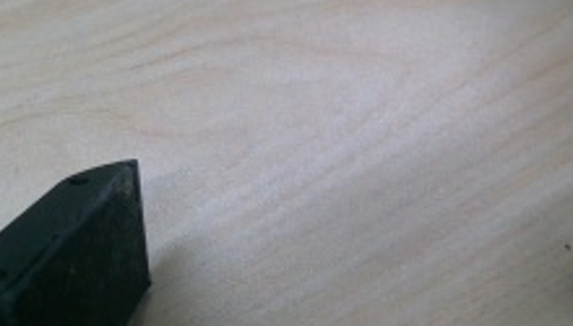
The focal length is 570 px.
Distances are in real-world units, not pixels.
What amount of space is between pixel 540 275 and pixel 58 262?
78 millimetres

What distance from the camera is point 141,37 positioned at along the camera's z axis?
13.0cm

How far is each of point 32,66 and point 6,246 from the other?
70 mm

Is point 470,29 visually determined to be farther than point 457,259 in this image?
Yes

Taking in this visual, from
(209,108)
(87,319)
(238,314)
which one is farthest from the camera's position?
(209,108)

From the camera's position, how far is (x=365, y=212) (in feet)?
0.346

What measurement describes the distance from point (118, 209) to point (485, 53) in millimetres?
83

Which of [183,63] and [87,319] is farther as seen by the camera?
[183,63]

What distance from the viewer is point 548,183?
0.105 metres

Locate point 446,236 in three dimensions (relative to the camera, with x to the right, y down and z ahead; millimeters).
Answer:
(30, 13, 102)

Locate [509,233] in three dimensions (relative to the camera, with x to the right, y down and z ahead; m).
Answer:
(0.041, 0.013, 0.101)

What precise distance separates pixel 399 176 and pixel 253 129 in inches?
1.22

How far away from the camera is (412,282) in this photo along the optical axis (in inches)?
3.87

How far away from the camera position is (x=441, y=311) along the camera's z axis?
9.6 cm

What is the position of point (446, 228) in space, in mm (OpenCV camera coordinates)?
(30, 12, 103)

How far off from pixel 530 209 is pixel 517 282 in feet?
0.049

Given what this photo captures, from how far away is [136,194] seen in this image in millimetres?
92

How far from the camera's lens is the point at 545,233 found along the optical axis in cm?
10.1

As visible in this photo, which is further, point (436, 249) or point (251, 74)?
point (251, 74)

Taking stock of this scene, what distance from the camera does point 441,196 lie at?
0.106 m

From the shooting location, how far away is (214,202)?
0.109 meters

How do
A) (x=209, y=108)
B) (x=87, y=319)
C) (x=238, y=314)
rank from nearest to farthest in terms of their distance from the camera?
(x=87, y=319), (x=238, y=314), (x=209, y=108)

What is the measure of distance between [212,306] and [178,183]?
0.025 metres
